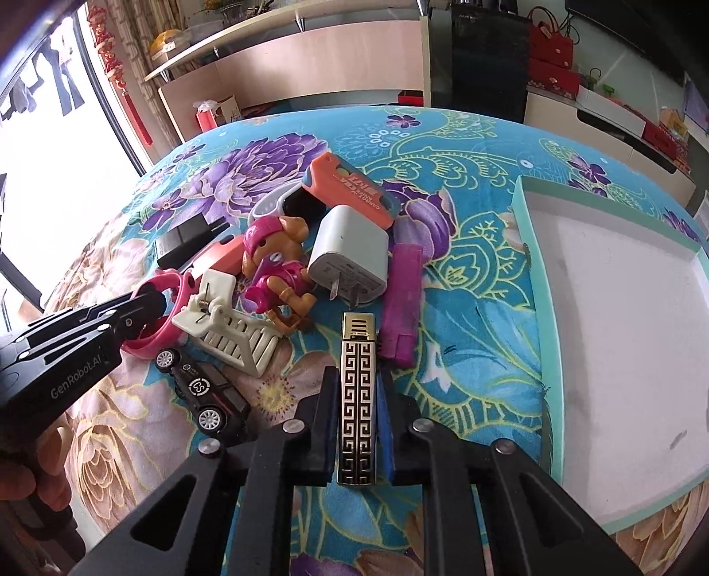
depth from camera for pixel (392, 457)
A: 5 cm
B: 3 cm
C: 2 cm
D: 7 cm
D
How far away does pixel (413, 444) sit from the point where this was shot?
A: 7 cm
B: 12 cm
A
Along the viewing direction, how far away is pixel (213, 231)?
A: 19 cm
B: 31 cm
A
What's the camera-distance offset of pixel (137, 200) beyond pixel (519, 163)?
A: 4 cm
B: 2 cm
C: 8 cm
C
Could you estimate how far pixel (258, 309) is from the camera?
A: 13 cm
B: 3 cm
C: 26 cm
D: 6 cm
A
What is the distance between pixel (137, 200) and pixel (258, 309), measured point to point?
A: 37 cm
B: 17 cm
A
